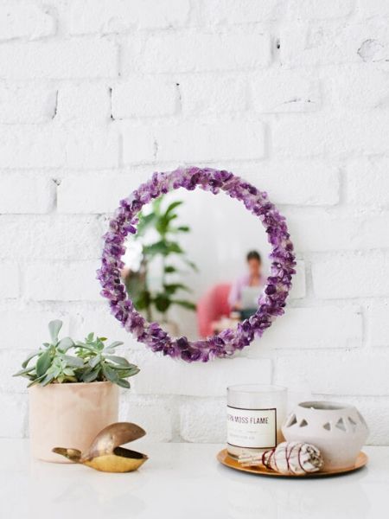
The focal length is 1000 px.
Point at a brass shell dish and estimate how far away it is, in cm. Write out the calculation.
Position in the image: (110, 450)
Opposite edges: (53, 451), (145, 433)
Size in pixels = sqrt((145 - 53)^2 + (451 - 433)^2) = 94 px
True size: about 12.4 cm
Depth = focal length * true size / size in pixels = 1000 * 12.4 / 94 = 131.9 cm
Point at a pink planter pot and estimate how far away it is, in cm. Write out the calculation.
Position in the image: (69, 416)
Opposite edges: (30, 437), (117, 390)
Size in pixels = sqrt((117 - 30)^2 + (437 - 390)^2) = 99 px
True size: about 13.7 cm
Depth = focal length * true size / size in pixels = 1000 * 13.7 / 99 = 138.4 cm
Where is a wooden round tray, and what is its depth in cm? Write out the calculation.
Position in the image: (267, 471)
Opposite edges: (217, 458), (362, 466)
Size in pixels = sqrt((362 - 217)^2 + (466 - 458)^2) = 145 px
True size: about 19.5 cm
Depth = focal length * true size / size in pixels = 1000 * 19.5 / 145 = 134.5 cm
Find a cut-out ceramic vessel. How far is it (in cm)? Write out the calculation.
Position in the image: (328, 431)
Opposite edges: (289, 414), (362, 445)
Size in pixels = sqrt((362 - 289)^2 + (445 - 414)^2) = 79 px
True size: about 10.3 cm
Depth = focal length * true size / size in pixels = 1000 * 10.3 / 79 = 130.4 cm
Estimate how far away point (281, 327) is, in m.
1.504
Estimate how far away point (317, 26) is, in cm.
152.8
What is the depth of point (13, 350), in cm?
155.7
